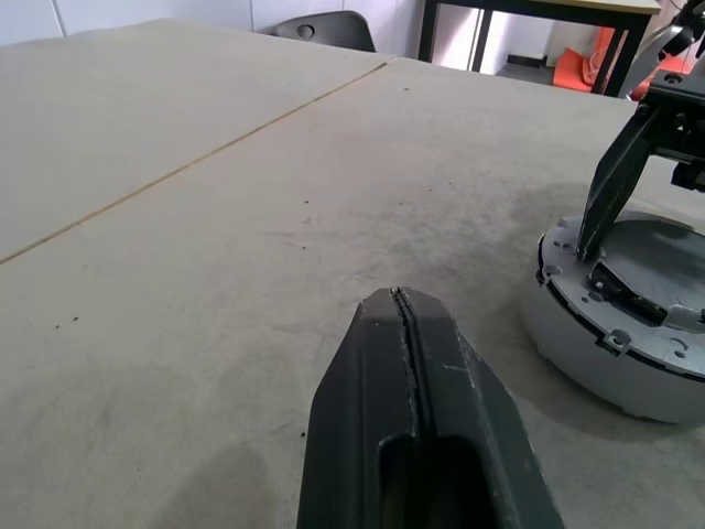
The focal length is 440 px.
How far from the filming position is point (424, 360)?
0.067 metres

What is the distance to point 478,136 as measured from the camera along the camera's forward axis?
0.350 metres

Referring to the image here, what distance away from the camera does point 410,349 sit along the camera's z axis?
0.069m

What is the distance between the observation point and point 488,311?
188mm

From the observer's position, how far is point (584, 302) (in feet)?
0.495

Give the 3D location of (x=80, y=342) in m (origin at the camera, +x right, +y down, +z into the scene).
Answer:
(-0.100, 0.026, 0.158)

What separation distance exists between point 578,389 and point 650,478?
3.4cm

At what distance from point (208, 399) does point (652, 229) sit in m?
0.190

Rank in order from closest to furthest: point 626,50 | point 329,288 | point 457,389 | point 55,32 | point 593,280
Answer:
point 457,389 < point 593,280 < point 329,288 < point 55,32 < point 626,50

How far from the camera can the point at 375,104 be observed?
394 millimetres

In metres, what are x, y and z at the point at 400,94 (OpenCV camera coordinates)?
(0.048, -0.175, 0.425)

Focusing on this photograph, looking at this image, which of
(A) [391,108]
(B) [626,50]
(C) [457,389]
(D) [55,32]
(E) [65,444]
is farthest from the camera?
(B) [626,50]

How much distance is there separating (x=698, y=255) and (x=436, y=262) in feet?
0.348

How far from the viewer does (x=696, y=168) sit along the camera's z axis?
0.188 meters

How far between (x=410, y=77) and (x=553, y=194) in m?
0.272

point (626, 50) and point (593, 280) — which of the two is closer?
point (593, 280)

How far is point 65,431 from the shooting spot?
13.1 centimetres

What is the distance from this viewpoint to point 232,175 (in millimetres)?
265

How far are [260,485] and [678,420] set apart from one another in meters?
0.137

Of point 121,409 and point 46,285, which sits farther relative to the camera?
point 46,285

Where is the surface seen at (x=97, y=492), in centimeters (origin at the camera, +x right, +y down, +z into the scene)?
(-7.0, 6.1, 11.7)

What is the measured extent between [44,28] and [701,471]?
71.2 cm

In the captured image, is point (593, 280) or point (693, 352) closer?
point (693, 352)
